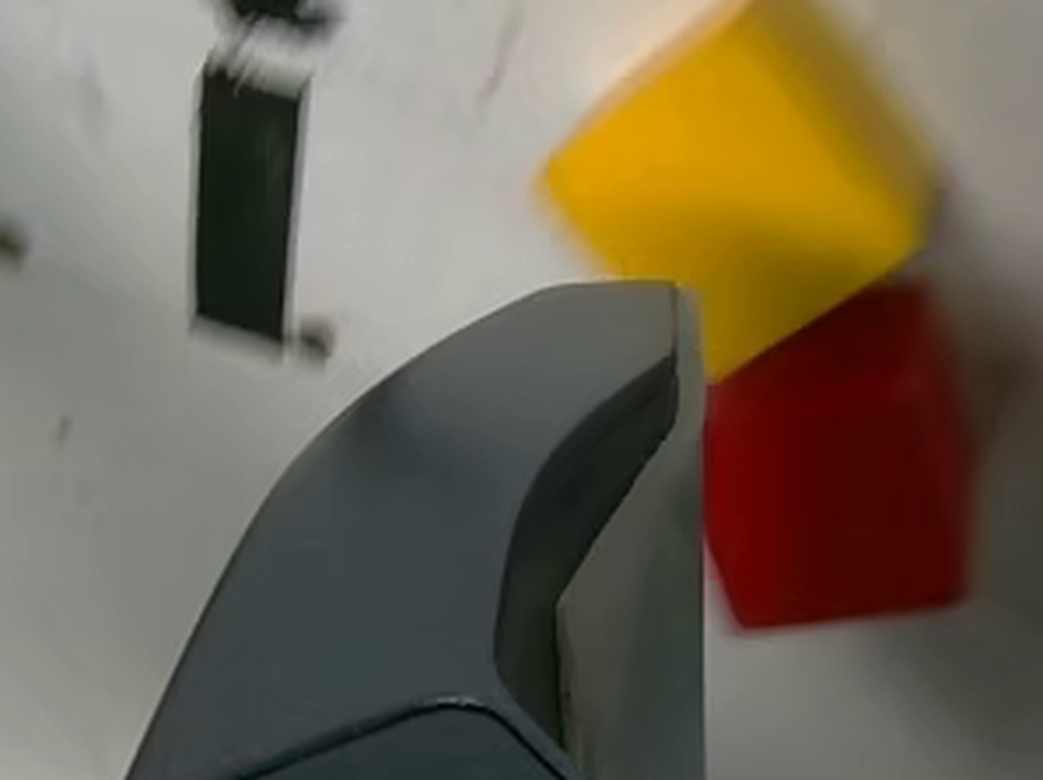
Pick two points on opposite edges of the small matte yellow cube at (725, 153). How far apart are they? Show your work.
True size ≈ 4.0 cm
Endpoints: (656, 61), (836, 302)
Size in pixels = sqrt((836 - 656)^2 + (302 - 61)^2) = 301 px
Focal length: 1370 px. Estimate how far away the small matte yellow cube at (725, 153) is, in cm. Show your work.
Distance = focal length * true size / size in pixels = 1370 * 4.0 / 301 = 18.2 cm
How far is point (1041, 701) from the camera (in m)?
0.27
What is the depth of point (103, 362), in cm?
27.5
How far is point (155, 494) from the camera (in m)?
0.29
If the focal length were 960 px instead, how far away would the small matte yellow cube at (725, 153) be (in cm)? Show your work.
Distance = focal length * true size / size in pixels = 960 * 4.0 / 301 = 12.8 cm
